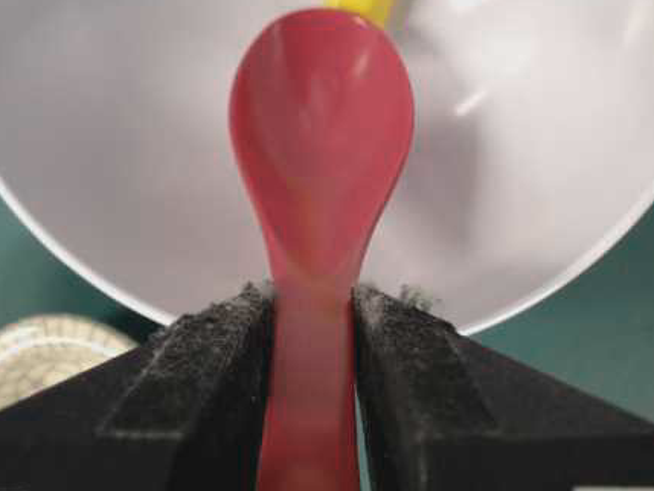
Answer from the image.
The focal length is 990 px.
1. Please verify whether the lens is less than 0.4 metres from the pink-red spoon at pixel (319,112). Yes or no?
yes
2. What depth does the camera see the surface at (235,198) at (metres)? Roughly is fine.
0.22 metres
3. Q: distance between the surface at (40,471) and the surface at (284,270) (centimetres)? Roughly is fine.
7 centimetres
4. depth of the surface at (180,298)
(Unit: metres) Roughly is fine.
0.20 metres
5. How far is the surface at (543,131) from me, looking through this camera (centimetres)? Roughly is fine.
21 centimetres
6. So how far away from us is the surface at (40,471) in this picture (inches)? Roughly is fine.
3 inches
